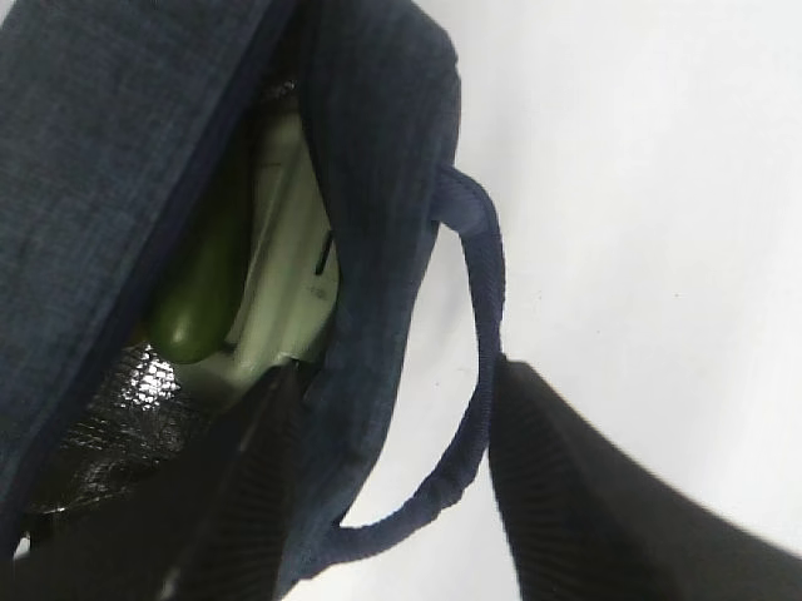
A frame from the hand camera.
how far r the fingers from the cucumber near (x=196, y=299)
Use a full sentence.
Answer: Measured at the fingertips, my distance to the cucumber near (x=196, y=299) is 0.14 metres.
